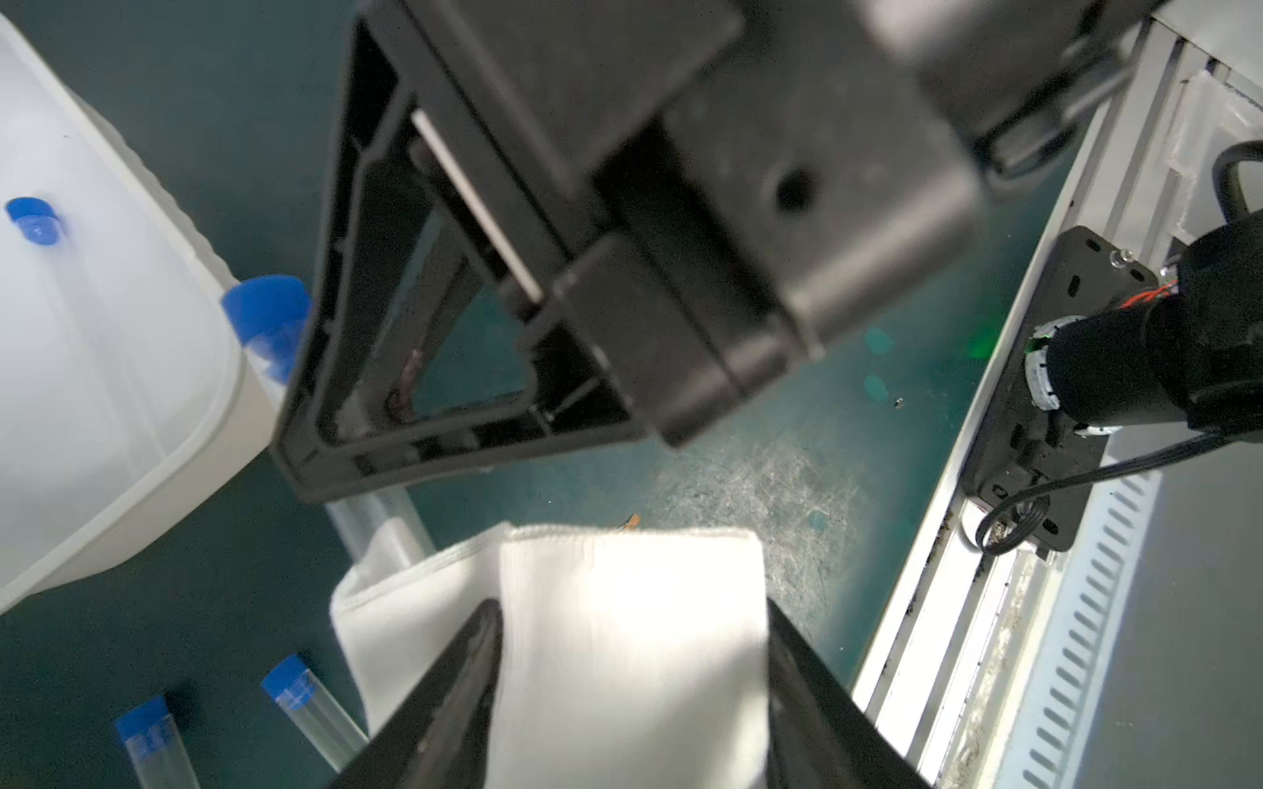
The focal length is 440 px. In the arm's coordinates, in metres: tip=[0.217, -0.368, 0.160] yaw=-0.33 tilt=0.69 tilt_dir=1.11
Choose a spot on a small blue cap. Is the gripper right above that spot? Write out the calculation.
Small blue cap: pixel (142, 718)
Where the gripper would land: (625, 631)
Gap right in the image ≈ -0.206 m
Gap up in the image ≈ -0.068 m
Image right, in the arm's axes = (cos(yaw), sin(yaw)) = (cos(-0.33), sin(-0.33)) = (0.946, -0.324)
Image up, in the arm's axes = (-sin(yaw), cos(yaw)) = (0.324, 0.946)
Move = gap right * image right + gap up * image up = -0.206 * (0.946, -0.324) + (-0.068) * (0.324, 0.946) = (-0.217, 0.002) m
New position = tip + move = (0.217, -0.368) + (-0.217, 0.002) = (0.000, -0.366) m
Length of the move = sqrt((-0.217)^2 + 0.002^2) = 0.217 m
Lined up (within 0.02 m)? 0.217 >= 0.02, so no
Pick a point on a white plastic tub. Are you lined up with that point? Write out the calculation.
White plastic tub: pixel (102, 478)
Where the gripper would land: (625, 631)
Gap right in the image ≈ -0.243 m
Gap up in the image ≈ 0.032 m
Image right, in the arm's axes = (cos(yaw), sin(yaw)) = (cos(-0.33), sin(-0.33)) = (0.946, -0.324)
Image up, in the arm's axes = (-sin(yaw), cos(yaw)) = (0.324, 0.946)
Move = gap right * image right + gap up * image up = -0.243 * (0.946, -0.324) + 0.032 * (0.324, 0.946) = (-0.220, 0.109) m
New position = tip + move = (0.217, -0.368) + (-0.220, 0.109) = (-0.003, -0.259) m
Length of the move = sqrt((-0.220)^2 + 0.109^2) = 0.246 m
Lined up (within 0.02 m)? 0.246 >= 0.02, so no
